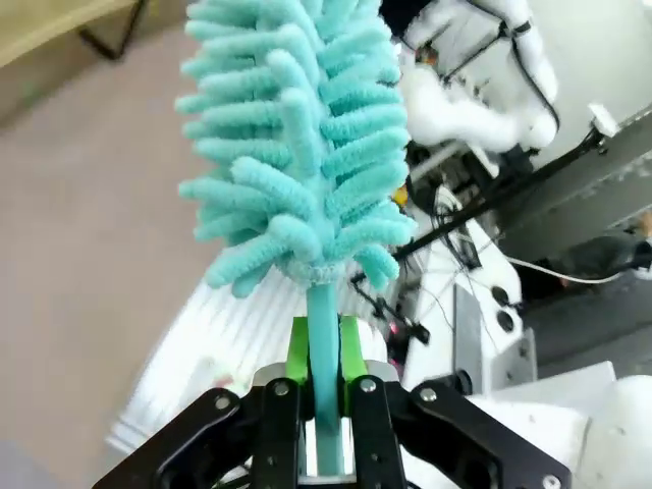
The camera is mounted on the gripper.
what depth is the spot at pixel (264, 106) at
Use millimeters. 91 millimeters
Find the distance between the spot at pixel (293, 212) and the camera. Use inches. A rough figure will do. 4 inches
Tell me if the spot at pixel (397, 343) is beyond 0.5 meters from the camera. yes
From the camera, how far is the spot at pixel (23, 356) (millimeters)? 357 millimeters
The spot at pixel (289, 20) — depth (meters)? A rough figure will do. 0.09 meters
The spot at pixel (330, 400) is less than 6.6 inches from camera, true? yes
